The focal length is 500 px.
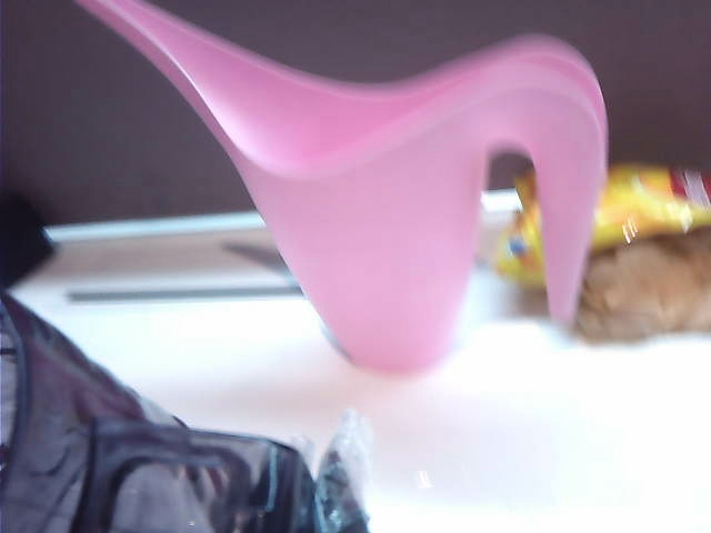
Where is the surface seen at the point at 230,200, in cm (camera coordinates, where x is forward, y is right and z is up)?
(59.8, -15.5, 7.6)

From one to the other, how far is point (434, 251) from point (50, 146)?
0.536 m

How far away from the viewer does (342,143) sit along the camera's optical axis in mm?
338

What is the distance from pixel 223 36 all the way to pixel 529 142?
0.341 meters

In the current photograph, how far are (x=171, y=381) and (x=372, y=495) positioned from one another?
206mm

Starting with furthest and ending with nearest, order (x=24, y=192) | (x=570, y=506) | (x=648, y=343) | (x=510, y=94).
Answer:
(x=24, y=192) → (x=648, y=343) → (x=570, y=506) → (x=510, y=94)

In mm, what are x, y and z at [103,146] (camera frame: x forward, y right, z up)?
(587, -298, 137)

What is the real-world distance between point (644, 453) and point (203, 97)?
31.7cm

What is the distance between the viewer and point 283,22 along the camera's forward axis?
449 millimetres

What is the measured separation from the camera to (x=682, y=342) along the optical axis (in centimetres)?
33.9

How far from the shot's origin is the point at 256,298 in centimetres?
49.0

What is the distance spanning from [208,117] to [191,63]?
39 mm

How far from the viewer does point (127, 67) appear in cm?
51.6

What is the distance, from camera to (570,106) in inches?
8.87

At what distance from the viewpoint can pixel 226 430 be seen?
1.156 ft

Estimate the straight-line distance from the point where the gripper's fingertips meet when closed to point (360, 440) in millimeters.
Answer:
244

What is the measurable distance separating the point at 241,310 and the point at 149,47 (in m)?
0.247

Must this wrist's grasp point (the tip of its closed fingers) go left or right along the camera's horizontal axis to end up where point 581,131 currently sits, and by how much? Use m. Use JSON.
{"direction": "right", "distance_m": 0.110}

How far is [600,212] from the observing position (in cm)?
36.2

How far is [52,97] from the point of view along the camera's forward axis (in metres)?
0.559

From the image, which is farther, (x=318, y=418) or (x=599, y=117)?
(x=318, y=418)

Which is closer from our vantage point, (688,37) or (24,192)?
(688,37)

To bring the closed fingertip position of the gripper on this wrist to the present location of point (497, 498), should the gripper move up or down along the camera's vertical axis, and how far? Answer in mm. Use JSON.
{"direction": "down", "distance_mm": 91}

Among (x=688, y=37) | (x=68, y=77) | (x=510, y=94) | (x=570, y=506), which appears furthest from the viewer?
(x=68, y=77)

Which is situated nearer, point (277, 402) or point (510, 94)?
point (510, 94)

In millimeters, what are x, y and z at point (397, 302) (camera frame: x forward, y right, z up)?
(310, 22, -23)

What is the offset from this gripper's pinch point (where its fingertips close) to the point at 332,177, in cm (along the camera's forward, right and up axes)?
(15.5, -0.6, 8.1)
